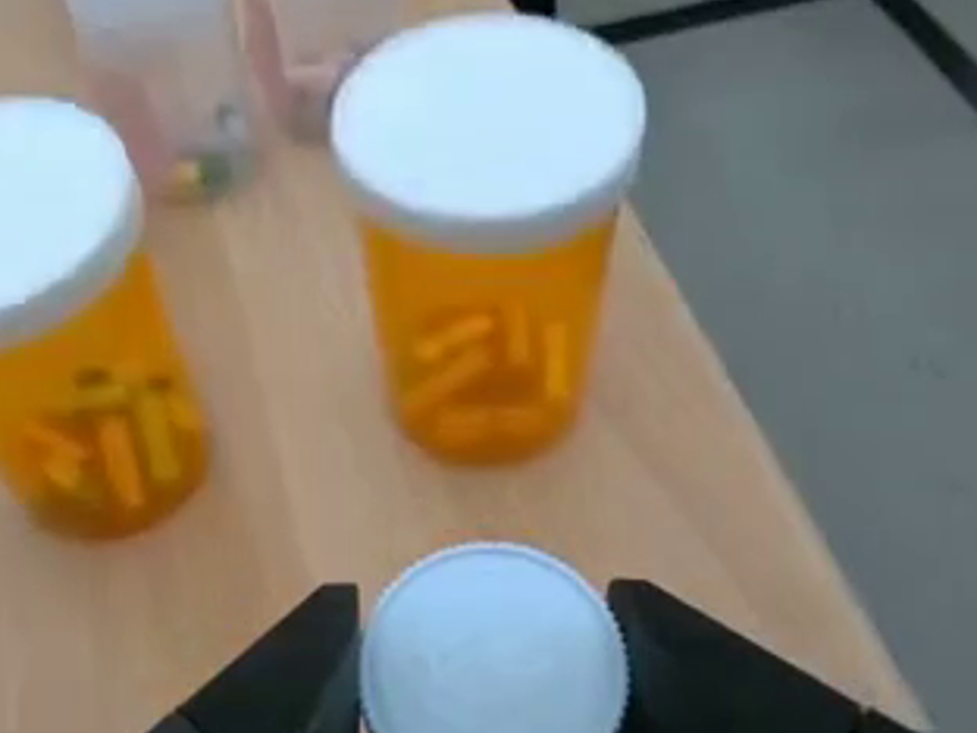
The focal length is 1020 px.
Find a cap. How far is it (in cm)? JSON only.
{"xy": [490, 111], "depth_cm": 14.4}
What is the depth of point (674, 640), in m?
0.088
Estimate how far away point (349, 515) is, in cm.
18.6
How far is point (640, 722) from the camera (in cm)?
9.2
